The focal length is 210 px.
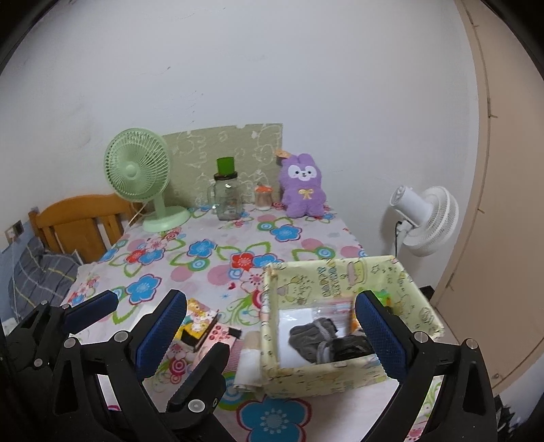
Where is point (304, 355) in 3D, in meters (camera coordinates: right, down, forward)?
(0.043, 0.154, 0.228)

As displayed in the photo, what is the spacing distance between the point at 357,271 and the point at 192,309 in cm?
24.9

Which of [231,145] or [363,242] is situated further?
[363,242]

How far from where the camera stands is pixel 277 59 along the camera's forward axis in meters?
0.52

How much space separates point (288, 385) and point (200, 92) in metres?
0.78

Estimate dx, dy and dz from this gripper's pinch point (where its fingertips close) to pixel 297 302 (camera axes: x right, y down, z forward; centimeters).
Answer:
(3.9, 6.8, 17.1)

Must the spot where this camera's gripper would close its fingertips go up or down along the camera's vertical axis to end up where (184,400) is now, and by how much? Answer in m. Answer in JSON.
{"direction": "down", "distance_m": 0.031}

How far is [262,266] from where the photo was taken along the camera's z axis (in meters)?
0.43

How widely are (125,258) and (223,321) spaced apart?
355mm

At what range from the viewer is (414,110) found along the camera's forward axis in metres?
0.60

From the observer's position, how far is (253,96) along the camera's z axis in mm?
585

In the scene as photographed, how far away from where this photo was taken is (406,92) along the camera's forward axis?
1.848 feet

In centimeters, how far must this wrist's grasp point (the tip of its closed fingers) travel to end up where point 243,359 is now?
16.9

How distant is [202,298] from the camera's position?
0.35 metres

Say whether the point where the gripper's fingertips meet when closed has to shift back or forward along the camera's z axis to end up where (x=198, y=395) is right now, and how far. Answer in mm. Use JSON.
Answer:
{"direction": "back", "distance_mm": 64}

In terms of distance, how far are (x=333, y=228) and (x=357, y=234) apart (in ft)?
1.17

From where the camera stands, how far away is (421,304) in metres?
0.19

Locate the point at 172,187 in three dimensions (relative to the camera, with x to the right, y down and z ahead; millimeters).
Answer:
(-365, -171, 712)

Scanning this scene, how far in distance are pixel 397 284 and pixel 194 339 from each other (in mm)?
295

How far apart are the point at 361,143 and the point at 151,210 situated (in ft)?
2.81

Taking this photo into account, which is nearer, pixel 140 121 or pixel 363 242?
pixel 140 121

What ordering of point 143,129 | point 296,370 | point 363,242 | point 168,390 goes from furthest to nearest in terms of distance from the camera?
point 363,242
point 143,129
point 168,390
point 296,370

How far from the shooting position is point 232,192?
0.60 m

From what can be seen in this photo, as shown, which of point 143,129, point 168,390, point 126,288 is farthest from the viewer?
point 143,129

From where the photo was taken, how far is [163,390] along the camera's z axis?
0.624 ft

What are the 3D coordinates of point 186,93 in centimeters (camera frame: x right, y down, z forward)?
(-28.5, -47.4, 55.4)

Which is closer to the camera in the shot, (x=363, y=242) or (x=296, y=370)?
(x=296, y=370)
